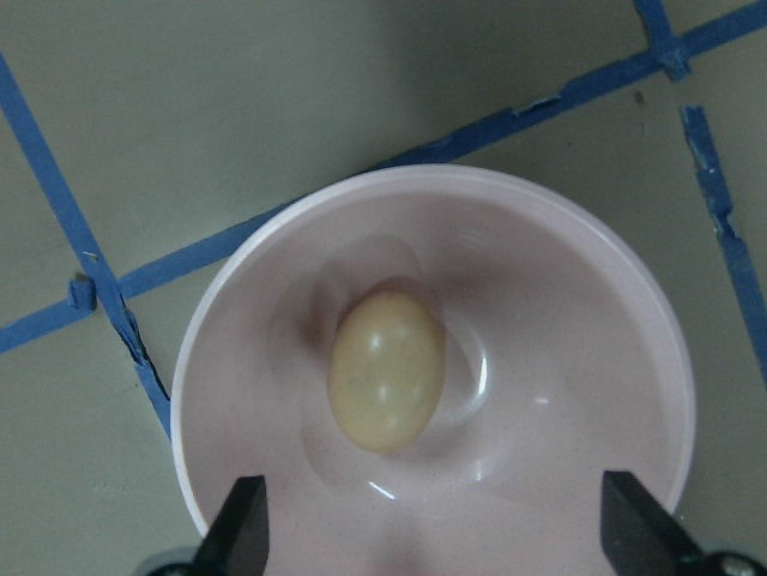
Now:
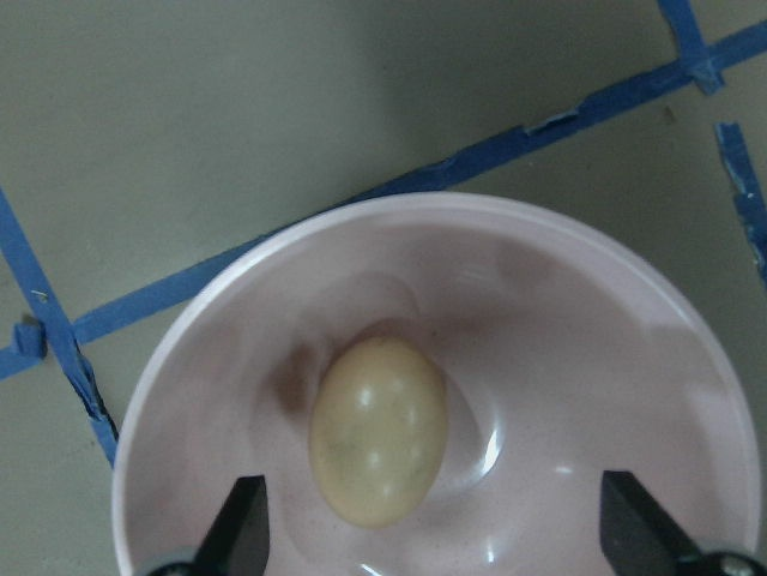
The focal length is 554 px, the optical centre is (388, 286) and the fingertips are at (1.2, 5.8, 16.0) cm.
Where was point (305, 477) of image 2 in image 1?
[323, 412]
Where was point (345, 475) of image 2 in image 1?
[358, 408]
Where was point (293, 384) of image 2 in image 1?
[313, 332]
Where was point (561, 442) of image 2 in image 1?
[541, 383]
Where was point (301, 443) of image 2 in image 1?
[320, 383]
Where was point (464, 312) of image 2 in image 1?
[459, 270]
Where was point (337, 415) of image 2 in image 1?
[351, 357]
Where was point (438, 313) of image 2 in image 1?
[436, 271]
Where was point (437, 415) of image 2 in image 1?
[436, 357]
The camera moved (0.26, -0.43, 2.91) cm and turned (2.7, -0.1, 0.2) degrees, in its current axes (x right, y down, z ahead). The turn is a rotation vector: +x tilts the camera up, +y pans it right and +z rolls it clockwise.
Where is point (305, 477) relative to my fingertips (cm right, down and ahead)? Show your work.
Match in image 1: (323, 412)
Lens distortion: small
Without the rotation = (323, 412) rotated by (-2.7, 0.1, -0.2) degrees = (324, 440)
Parallax in y = 440 - 477 = -37 px
Pixels from centre = 440 - 286 = 154 px
Depth = (focal length * move down - pixels from centre * move ahead) / parallax = (554 * (-0.43) - 154 * 2.91) / (-37) = (-238.22 - 448.14) / (-37) = -686.36 / (-37) = 18.6 cm
Right of the camera = (x - centre x) * depth / focal length = (305 - 388) * 18.6 / 554 = -2.8 cm
Down from the camera = (y - centre y) * depth / focal length = (477 - 286) * 18.6 / 554 = 6.4 cm
From the fingertips = (right, down, depth) - fingertips = (-2.8, 6.4, 18.6) - (1.2, 5.8, 16.0) = (-4.0, 0.6, 2.6) cm
If I closed now, would that point be between the fingertips? no
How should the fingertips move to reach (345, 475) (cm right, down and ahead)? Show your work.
Match in image 1: (358, 408)
Lens distortion: small
Without the rotation = (358, 408) rotated by (-2.7, 0.1, -0.2) degrees = (359, 436)
Parallax in y = 436 - 475 = -39 px
Pixels from centre = 436 - 286 = 150 px
Depth = (focal length * move down - pixels from centre * move ahead) / parallax = (554 * (-0.43) - 150 * 2.91) / (-39) = (-238.22 - 436.5) / (-39) = -674.72 / (-39) = 17.3 cm
Right of the camera = (x - centre x) * depth / focal length = (345 - 388) * 17.3 / 554 = -1.3 cm
Down from the camera = (y - centre y) * depth / focal length = (475 - 286) * 17.3 / 554 = 5.9 cm
From the fingertips = (right, down, depth) - fingertips = (-1.3, 5.9, 17.3) - (1.2, 5.8, 16.0) = (-2.5, 0.1, 1.3) cm
If I closed now, would that point be between the fingertips? maybe
